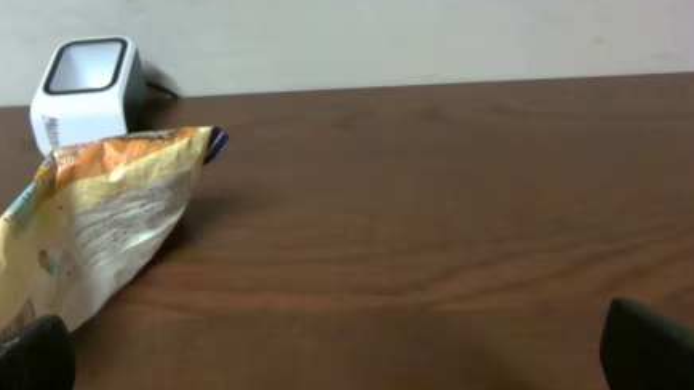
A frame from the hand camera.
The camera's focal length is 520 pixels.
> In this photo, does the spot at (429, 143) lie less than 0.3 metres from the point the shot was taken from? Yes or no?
No.
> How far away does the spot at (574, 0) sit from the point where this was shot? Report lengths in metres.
Approx. 0.552 metres.
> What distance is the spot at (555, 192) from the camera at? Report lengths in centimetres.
Approx. 42.3 centimetres.
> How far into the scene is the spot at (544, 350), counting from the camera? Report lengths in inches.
Approx. 11.8 inches.
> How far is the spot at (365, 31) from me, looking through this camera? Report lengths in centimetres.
Approx. 56.3 centimetres.
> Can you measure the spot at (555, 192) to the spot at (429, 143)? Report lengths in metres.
Approx. 0.124 metres.
